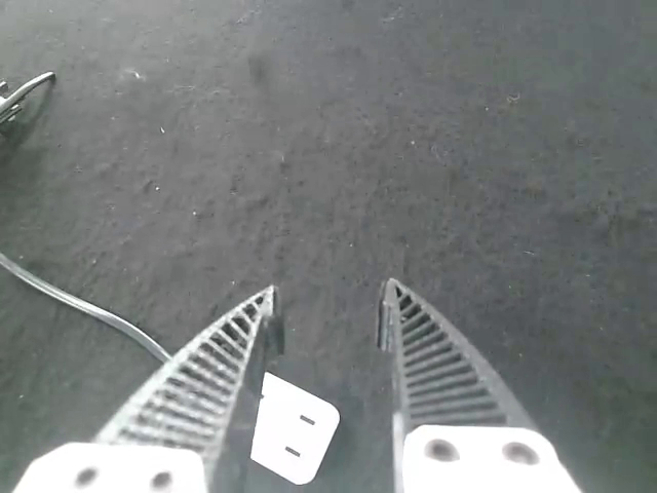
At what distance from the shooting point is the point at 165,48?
300 mm

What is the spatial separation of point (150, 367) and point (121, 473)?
0.458ft

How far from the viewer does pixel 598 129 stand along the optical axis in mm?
238

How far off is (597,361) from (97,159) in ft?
0.873

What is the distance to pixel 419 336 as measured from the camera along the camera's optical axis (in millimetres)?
111

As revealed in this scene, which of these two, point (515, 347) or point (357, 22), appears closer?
point (515, 347)

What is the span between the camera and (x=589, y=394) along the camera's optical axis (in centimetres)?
18.3

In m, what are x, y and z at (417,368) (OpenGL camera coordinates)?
(0.020, -0.028, -0.100)

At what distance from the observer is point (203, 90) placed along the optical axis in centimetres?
27.9

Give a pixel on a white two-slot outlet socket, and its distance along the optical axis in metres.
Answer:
(294, 425), 0.179 metres

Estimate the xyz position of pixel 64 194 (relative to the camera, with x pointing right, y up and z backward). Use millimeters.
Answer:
(-140, 24, -253)

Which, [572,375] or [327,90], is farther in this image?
[327,90]

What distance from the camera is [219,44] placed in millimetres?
297

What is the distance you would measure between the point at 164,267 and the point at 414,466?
18.0 cm

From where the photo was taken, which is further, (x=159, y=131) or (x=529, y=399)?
(x=159, y=131)

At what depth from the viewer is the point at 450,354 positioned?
103 mm

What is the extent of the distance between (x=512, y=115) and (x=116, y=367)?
0.231 metres

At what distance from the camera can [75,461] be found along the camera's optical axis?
7.7 centimetres
